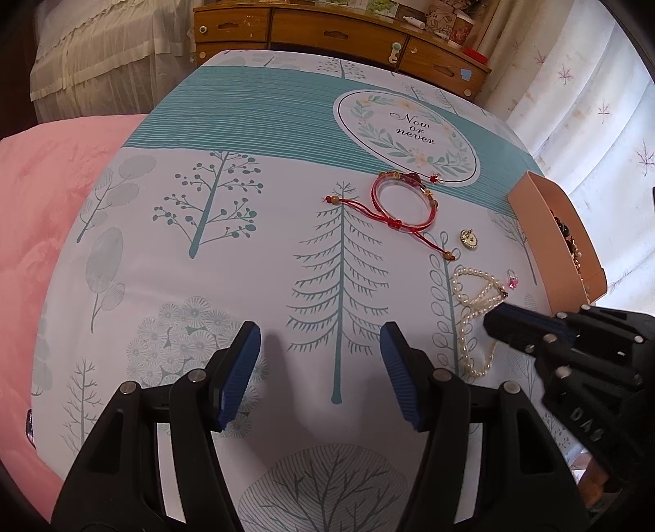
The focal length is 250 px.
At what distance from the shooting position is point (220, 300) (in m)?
0.143

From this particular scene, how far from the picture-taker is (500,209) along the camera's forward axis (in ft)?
0.778

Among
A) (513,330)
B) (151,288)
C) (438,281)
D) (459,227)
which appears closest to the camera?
(513,330)

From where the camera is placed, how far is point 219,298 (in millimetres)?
144

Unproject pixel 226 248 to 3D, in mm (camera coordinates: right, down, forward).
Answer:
(-63, -6, 160)

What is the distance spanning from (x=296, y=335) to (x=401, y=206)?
0.136 metres

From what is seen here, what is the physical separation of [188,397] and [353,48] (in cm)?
103.7

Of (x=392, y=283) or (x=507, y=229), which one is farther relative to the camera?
(x=507, y=229)

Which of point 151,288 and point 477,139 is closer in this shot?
point 151,288

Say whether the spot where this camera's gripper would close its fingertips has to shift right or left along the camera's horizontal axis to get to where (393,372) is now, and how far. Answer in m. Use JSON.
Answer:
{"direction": "right", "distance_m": 0.032}

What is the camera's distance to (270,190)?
18.9cm

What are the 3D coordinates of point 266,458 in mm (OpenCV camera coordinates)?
(-30, 112, 104)

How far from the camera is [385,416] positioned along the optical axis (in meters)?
0.125

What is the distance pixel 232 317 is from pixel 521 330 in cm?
16.9

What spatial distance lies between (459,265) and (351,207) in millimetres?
102

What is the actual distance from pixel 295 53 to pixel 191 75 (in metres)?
0.208

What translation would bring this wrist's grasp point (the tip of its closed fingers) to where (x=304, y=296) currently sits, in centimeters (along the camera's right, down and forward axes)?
(-1.0, -1.1, 2.3)

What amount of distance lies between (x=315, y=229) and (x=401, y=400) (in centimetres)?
12.6

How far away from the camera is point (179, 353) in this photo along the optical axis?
0.124 metres

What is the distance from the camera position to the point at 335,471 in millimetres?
105

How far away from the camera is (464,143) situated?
0.296 metres

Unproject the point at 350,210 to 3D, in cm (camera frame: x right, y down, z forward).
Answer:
(2.3, -3.7, 19.2)

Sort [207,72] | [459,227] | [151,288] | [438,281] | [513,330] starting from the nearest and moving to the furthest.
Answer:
[513,330], [151,288], [438,281], [459,227], [207,72]

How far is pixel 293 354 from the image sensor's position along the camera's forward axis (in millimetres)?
136

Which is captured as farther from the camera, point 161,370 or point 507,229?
point 507,229

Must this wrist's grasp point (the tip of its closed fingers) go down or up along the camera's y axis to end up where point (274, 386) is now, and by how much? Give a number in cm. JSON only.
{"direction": "down", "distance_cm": 3.7}

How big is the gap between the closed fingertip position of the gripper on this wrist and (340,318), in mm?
23
